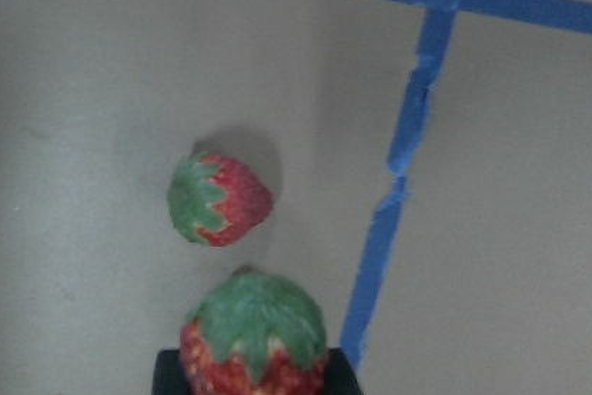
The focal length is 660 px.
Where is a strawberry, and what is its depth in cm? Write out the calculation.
Location: (253, 351)
Edges: (181, 337), (324, 371)
Size in the image = √((324 − 181)² + (371 − 337)²) = 147 px
Actual size ≈ 3.2 cm
Distance = focal length × actual size ÷ size in the image = 660 × 3.2 ÷ 147 = 14.4 cm
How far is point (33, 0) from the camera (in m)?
0.223
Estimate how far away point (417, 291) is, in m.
0.244
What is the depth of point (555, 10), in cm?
21.5
